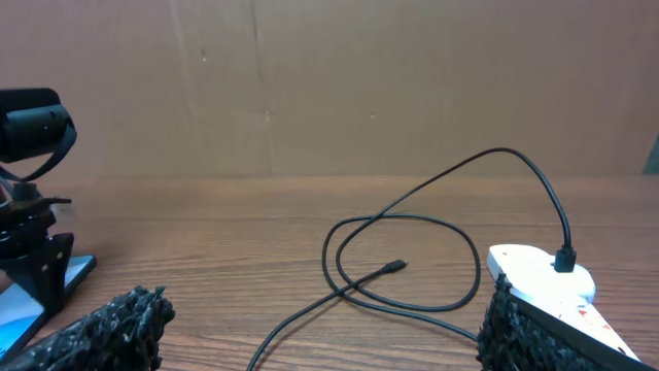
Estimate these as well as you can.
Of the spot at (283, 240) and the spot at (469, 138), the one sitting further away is the spot at (469, 138).
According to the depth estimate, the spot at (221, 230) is 48.4 centimeters from the camera.
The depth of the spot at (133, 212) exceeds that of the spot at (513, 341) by 46.4 centimeters.
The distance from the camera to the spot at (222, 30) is 55.9 centimeters.
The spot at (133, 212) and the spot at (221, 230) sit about 17.8 centimeters from each other.
